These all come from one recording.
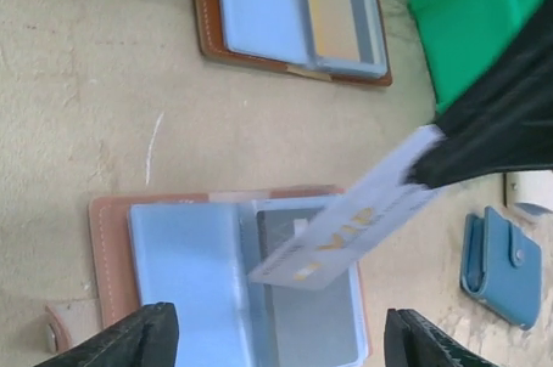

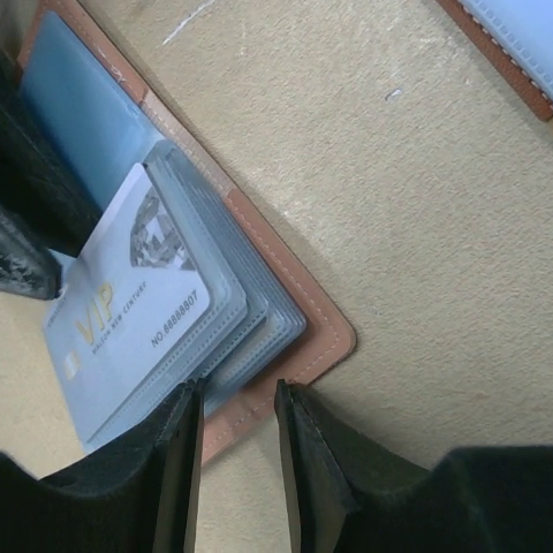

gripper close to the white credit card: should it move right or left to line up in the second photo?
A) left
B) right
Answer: A)
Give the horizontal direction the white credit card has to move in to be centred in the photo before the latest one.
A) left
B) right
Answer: A)
